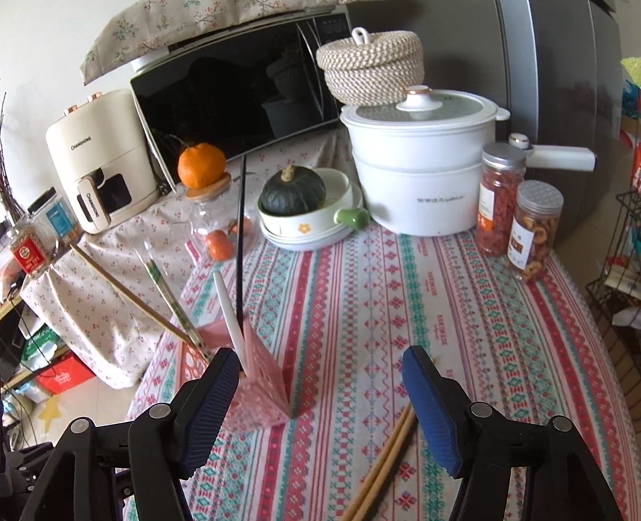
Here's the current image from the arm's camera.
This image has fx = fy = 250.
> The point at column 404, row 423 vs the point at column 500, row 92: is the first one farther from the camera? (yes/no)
no
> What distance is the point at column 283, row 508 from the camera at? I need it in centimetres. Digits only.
20.4
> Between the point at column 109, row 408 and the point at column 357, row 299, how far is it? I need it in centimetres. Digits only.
84.1
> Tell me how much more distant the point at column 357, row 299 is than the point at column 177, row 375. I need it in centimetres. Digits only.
15.0
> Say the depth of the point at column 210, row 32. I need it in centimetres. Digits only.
39.0
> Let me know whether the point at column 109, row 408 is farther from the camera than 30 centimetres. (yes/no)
yes
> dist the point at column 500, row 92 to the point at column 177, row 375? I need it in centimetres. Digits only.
69.2
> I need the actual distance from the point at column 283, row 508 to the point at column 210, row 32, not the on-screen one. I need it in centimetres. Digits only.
70.6
